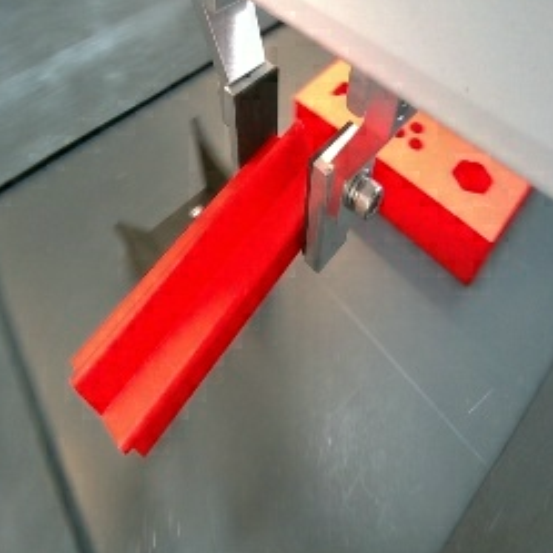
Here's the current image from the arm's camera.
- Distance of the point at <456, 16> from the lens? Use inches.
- 2.3 in
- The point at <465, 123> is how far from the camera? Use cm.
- 6.4 cm
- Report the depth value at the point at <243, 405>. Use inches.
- 11.2 in
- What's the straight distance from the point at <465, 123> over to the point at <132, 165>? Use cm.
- 42.2 cm
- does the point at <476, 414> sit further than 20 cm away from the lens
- yep
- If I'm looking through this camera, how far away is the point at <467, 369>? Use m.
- 0.292 m
